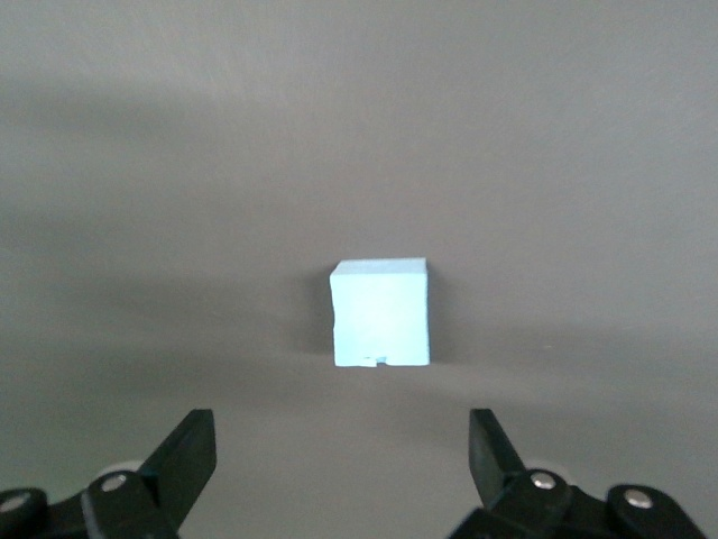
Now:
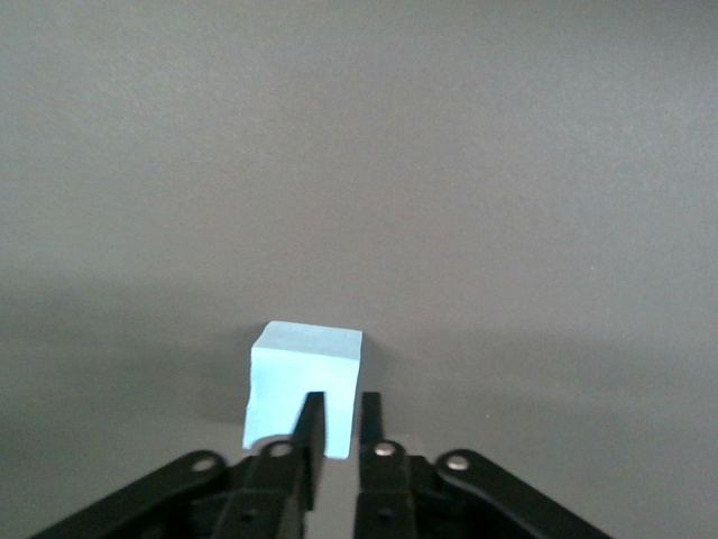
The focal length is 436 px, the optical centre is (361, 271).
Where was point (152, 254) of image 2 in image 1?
[313, 182]
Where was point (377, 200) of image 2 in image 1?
[518, 125]
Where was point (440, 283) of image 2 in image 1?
[576, 202]
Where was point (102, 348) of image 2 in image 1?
[269, 269]
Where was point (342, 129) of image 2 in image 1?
[486, 59]
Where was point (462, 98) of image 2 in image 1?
[602, 21]
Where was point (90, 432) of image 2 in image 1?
[258, 344]
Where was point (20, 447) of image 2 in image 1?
[202, 356]
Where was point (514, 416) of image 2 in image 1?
[646, 329]
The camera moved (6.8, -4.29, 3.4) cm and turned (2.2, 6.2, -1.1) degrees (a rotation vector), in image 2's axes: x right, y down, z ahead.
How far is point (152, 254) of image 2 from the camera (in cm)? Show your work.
In image 1: (313, 182)
Lens distortion: small
Corrected for the turn = (313, 182) rotated by (-2.2, -6.2, 1.1) degrees = (267, 197)
Disparity in x = 267 - 152 = 115 px
Pixels from centre = 267 - 361 = -94 px
Depth = (focal length * move right - pixels from centre * move ahead) / disparity = (436 * 6.8 - (-94) * 3.4) / 115 = (2964.8 - (-319.6)) / 115 = 3284.4 / 115 = 28.6 cm
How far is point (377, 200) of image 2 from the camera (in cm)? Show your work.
In image 1: (518, 125)
Lens distortion: small
Corrected for the turn = (518, 125) rotated by (-2.2, -6.2, 1.1) degrees = (467, 150)
Disparity in x = 467 - 377 = 90 px
Pixels from centre = 467 - 361 = 106 px
Depth = (focal length * move right - pixels from centre * move ahead) / disparity = (436 * 6.8 - 106 * 3.4) / 90 = (2964.8 - 360.4) / 90 = 2604.4 / 90 = 28.9 cm
